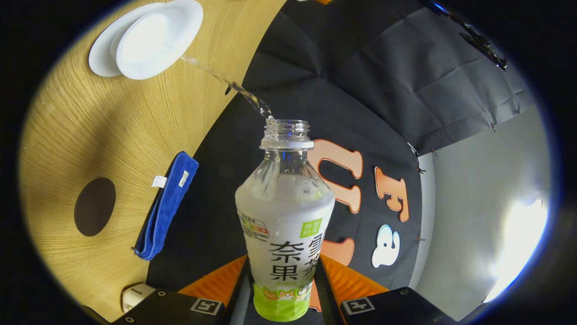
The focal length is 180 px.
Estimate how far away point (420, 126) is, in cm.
99.7
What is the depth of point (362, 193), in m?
0.745
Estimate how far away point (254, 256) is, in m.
0.102
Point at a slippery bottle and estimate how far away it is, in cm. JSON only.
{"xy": [285, 223], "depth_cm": 8.2}
